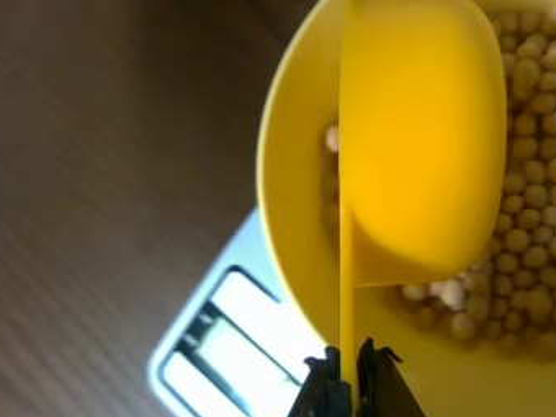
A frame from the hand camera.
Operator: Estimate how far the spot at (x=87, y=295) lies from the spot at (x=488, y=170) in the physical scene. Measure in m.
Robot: It's about 0.193 m.
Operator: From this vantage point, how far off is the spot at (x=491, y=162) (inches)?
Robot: It's 3.7 in away.
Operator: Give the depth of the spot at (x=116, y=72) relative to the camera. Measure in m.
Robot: It's about 0.248 m away.
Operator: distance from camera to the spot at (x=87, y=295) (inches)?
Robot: Somewhere near 9.4 in.
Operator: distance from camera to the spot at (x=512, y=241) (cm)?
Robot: The spot at (x=512, y=241) sits about 15.4 cm away.
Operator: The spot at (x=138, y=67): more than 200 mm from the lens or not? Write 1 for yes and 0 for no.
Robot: 1
